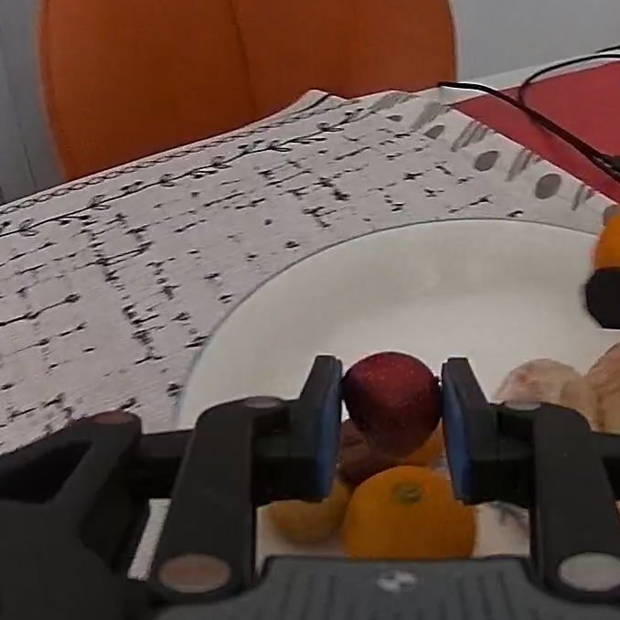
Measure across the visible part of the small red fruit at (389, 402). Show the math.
Real size ≈ 1.8 cm
Edge pixels: (357, 426), (432, 372)
Size in pixels = sqrt((432 - 357)^2 + (426 - 372)^2) = 92 px
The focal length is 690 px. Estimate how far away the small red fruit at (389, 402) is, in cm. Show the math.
Depth = focal length * real size / size in pixels = 690 * 1.8 / 92 = 13.5 cm
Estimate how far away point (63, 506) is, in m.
0.067
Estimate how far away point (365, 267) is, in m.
0.269
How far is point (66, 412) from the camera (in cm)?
23.4
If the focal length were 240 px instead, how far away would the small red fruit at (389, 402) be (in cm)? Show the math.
Depth = focal length * real size / size in pixels = 240 * 1.8 / 92 = 4.7 cm
